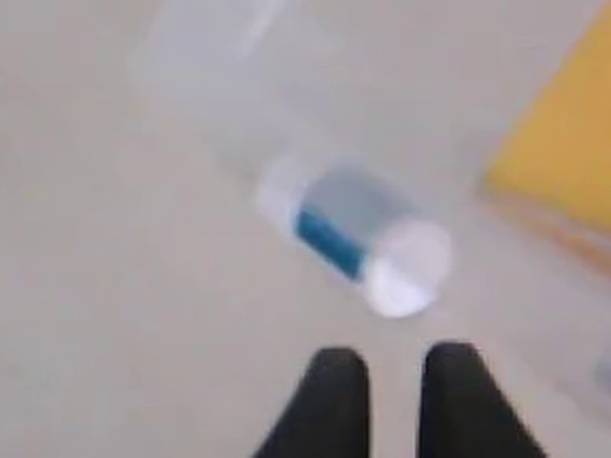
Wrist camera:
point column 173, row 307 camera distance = 0.42 metres.
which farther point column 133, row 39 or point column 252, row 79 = Point column 133, row 39.
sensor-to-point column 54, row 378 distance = 0.45 metres.
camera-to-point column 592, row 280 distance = 0.31 metres.
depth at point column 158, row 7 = 0.52 metres.
